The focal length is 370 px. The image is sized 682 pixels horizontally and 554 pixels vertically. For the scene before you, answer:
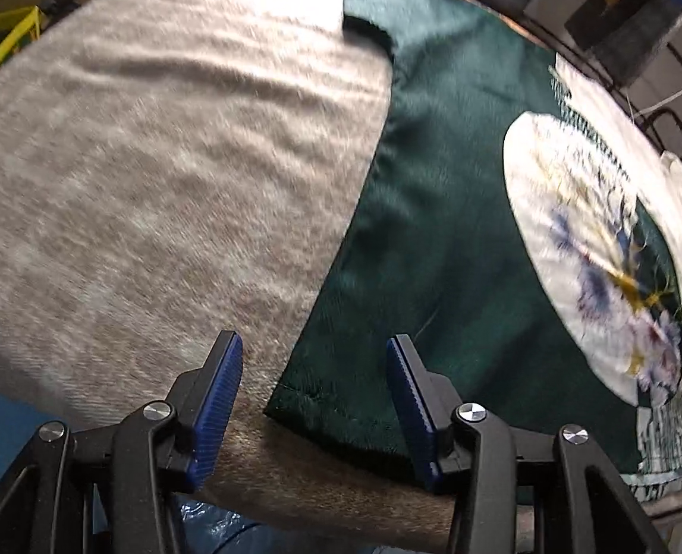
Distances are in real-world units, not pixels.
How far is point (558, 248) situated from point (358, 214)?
0.436 ft

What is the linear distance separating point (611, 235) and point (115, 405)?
32.5 centimetres

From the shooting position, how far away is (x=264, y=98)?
0.573 feet

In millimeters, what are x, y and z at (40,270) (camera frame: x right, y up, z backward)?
(-114, 0, -105)

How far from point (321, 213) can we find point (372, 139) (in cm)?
6.1

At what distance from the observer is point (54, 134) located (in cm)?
12.7

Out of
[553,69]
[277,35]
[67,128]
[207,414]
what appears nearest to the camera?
[207,414]

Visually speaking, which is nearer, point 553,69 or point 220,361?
point 220,361

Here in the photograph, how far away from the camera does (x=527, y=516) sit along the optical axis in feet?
0.40

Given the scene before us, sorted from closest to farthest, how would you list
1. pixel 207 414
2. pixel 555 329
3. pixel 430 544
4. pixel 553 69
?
pixel 207 414 < pixel 430 544 < pixel 555 329 < pixel 553 69

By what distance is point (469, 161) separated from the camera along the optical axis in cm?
19.8

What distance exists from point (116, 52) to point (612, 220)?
0.39 m

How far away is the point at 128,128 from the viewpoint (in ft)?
0.47

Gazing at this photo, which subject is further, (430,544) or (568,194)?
(568,194)

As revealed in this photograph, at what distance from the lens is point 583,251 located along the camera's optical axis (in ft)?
0.68

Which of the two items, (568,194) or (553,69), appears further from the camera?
(553,69)

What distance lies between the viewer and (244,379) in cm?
11.7

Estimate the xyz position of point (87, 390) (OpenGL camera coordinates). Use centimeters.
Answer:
(-8.3, -4.0, -9.6)

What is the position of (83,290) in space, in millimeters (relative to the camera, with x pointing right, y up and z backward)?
(-93, -7, -109)

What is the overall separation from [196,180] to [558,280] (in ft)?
0.65

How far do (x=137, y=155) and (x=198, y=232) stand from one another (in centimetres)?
5.1

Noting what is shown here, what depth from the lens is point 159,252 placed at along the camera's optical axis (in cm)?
12.5

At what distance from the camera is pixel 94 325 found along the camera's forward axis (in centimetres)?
10.6
